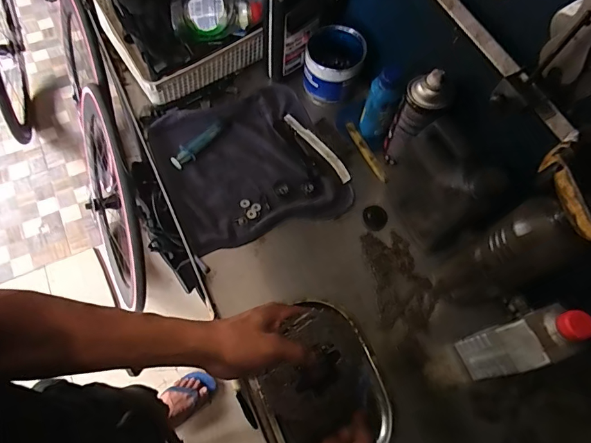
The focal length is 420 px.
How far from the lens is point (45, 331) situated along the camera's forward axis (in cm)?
37.9

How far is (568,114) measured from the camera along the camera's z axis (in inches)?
17.46

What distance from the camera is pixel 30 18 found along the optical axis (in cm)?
192.4

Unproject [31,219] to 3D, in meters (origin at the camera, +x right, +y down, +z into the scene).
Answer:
(-0.969, -0.007, 1.501)

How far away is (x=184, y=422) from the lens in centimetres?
127.3

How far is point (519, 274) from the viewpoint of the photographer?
51.1cm

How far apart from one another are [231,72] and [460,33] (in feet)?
1.324

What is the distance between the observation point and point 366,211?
0.678 m

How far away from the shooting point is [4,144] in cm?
163.9

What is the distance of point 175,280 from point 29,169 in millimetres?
785

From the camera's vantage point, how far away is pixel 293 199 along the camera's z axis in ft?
2.215

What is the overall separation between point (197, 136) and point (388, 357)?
0.449 meters

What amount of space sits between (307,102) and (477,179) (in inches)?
15.84

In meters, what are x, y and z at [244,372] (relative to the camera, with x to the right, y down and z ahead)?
(-0.056, 0.161, 0.453)

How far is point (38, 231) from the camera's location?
1.494m

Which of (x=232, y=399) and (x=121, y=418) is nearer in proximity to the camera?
(x=121, y=418)

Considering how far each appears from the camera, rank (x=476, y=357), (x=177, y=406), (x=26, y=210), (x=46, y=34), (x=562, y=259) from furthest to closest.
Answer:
(x=46, y=34) > (x=26, y=210) > (x=177, y=406) > (x=476, y=357) > (x=562, y=259)

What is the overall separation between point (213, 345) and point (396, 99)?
17.22 inches

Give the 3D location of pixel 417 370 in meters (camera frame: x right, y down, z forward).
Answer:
(0.167, 0.204, 0.598)

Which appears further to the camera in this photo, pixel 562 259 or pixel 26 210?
pixel 26 210

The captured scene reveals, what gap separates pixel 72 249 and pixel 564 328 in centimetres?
151.9

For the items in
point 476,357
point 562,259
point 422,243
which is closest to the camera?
point 562,259

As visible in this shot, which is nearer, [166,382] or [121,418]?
[121,418]
